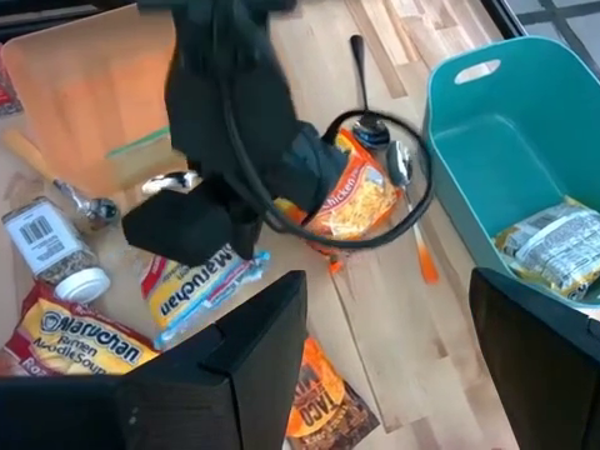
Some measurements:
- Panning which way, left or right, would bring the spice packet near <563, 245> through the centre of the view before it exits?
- right
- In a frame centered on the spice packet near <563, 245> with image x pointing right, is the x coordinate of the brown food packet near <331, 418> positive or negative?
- negative
